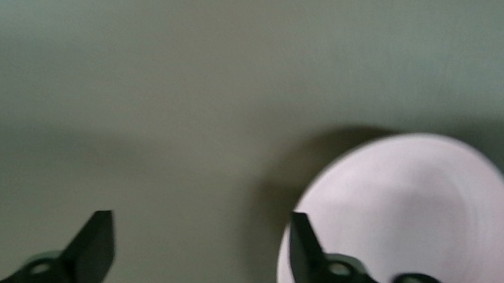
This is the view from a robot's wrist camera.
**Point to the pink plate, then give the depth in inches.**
(405,221), 12.1 inches

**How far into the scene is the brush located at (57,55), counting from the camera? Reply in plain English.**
I can't tell, because I don't see any brush.

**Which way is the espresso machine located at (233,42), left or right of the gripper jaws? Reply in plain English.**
I don't see any espresso machine in this image.

